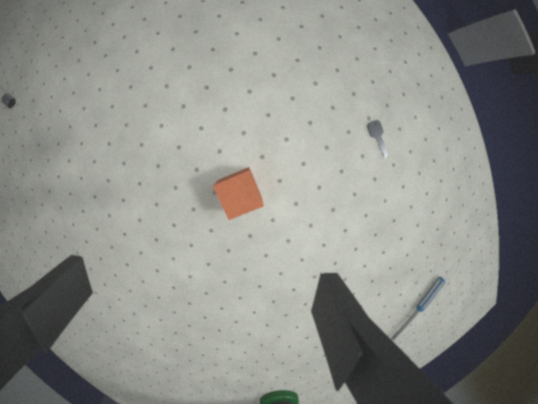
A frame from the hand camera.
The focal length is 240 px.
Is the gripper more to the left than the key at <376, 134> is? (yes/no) yes
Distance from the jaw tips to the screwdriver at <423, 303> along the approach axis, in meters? 0.176 meters.
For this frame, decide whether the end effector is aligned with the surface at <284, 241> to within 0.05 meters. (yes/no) no
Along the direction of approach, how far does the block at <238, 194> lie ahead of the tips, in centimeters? That'd be 16.1 centimeters.
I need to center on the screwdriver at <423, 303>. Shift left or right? Pretty sure it's right.
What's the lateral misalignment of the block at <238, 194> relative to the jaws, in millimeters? Roughly 15 millimeters right for the block at <238, 194>.
